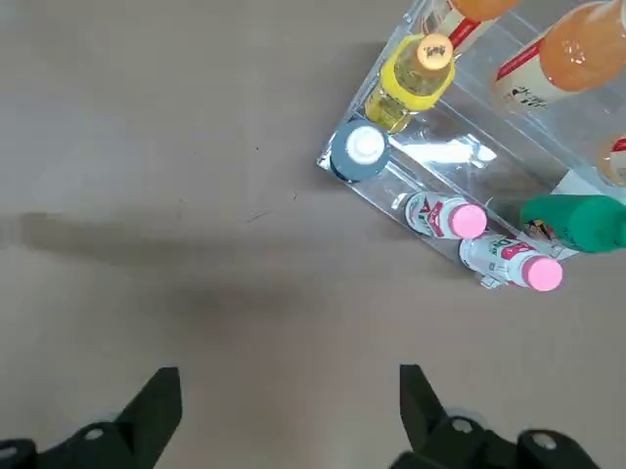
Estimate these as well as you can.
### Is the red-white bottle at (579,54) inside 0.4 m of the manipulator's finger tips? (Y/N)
Y

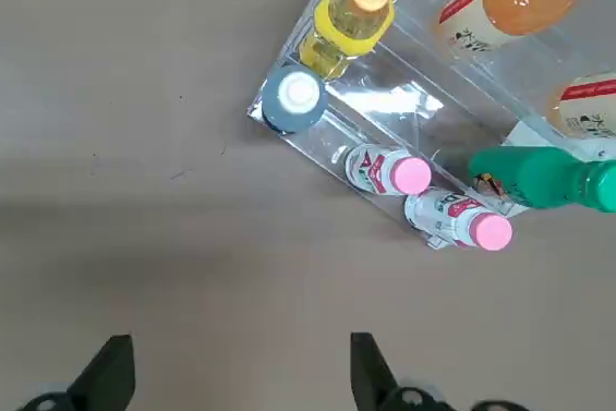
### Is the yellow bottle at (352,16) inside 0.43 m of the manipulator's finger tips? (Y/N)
Y

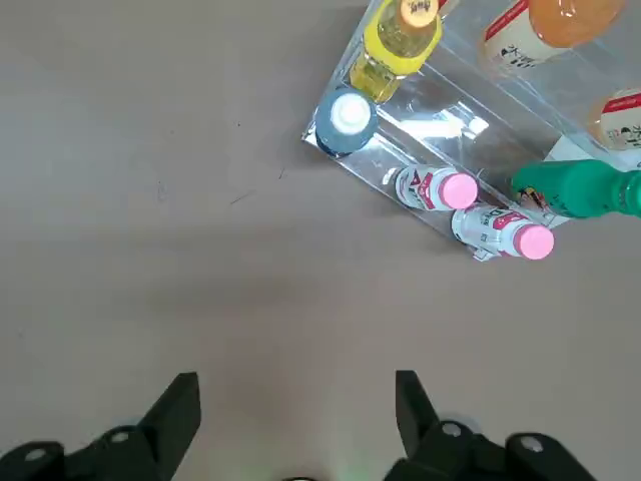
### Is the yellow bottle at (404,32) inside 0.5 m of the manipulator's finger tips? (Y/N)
Y

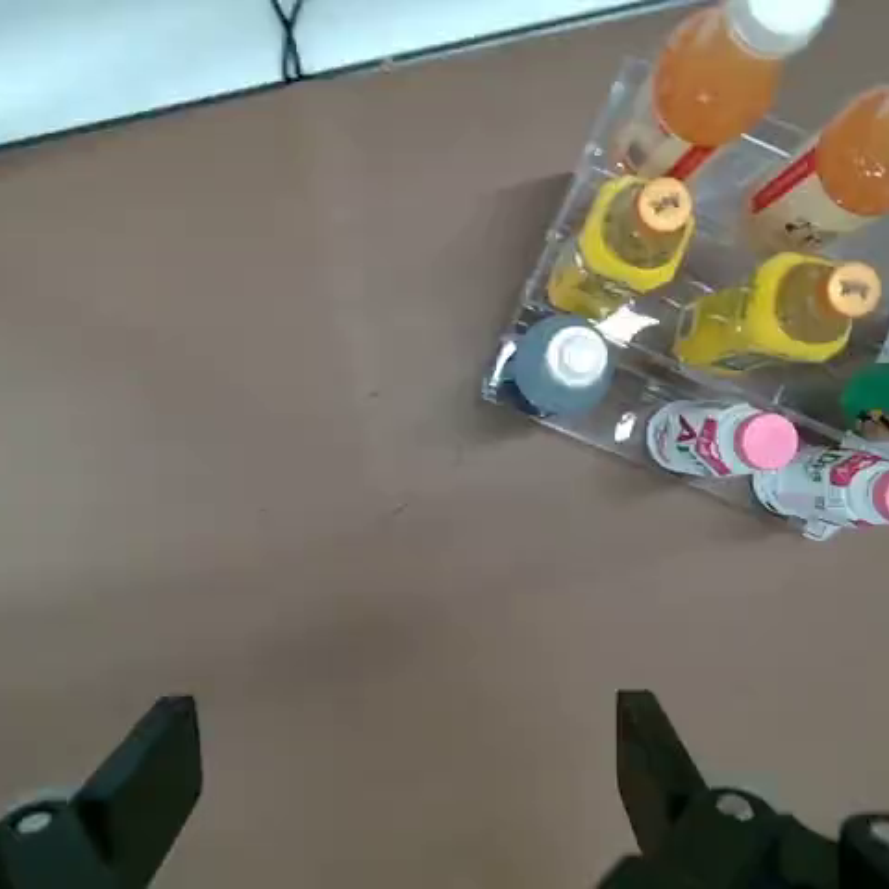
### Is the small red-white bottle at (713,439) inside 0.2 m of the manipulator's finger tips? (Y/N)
N

